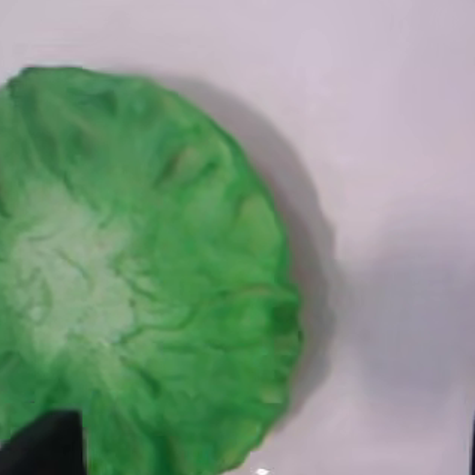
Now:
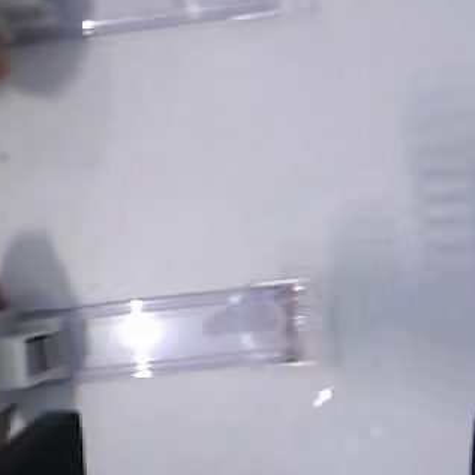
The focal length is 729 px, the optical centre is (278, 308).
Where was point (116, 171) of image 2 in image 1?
out of view
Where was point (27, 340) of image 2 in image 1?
out of view
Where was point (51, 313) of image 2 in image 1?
out of view
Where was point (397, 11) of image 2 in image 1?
out of view
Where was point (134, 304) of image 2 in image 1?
out of view
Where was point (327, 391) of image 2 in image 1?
out of view
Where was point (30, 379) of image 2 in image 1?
out of view
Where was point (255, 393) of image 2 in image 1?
out of view
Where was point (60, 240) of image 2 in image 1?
out of view
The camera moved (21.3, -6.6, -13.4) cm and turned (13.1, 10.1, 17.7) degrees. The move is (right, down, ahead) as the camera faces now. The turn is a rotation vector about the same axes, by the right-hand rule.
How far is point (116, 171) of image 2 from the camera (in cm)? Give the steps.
In image 1: out of view, so can't triangulate
Estimated depth: about 31.5 cm
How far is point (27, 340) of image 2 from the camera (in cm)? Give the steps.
In image 1: out of view, so can't triangulate
Estimated depth: about 29.0 cm
